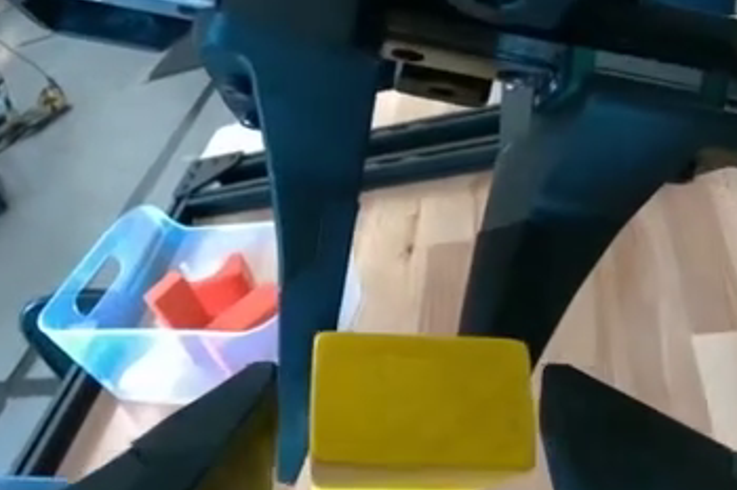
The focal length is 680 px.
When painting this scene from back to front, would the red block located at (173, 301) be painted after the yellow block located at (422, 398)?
no

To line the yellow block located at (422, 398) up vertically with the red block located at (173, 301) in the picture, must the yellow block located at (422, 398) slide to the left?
yes

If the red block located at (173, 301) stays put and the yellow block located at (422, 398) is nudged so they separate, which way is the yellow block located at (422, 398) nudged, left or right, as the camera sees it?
right

